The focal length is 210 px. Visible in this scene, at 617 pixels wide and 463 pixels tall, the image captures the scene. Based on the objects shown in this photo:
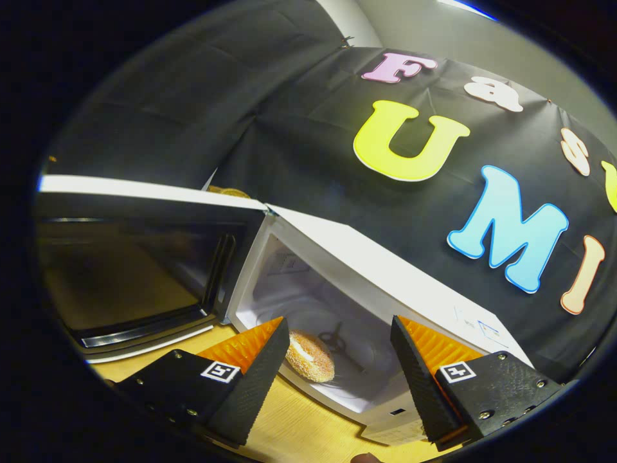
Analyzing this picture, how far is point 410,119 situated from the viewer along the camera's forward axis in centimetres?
52.5

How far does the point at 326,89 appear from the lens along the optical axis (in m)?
0.70

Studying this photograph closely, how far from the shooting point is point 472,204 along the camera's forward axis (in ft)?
1.38

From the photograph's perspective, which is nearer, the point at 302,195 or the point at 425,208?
the point at 425,208

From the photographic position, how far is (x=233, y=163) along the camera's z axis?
0.80 meters

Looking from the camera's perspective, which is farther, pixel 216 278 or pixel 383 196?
pixel 383 196

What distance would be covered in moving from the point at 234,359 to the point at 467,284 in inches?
22.15

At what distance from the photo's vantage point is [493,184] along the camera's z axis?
15.22 inches

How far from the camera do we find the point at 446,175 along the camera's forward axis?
0.46m

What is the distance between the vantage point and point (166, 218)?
0.14 metres

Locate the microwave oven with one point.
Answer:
[371,283]

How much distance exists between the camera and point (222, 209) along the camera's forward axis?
0.19m

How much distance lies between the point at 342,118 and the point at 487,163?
0.52m

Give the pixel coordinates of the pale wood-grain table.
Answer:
[288, 431]

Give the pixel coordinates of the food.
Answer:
(310, 355)

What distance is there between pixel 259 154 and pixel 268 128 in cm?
13.9

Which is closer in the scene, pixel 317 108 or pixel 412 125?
pixel 412 125

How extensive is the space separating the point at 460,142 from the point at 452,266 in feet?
1.39

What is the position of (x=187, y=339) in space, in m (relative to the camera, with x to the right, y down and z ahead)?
(-0.192, 0.180, 0.236)

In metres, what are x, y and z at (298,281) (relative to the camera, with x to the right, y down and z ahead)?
(-0.022, 0.113, 0.405)
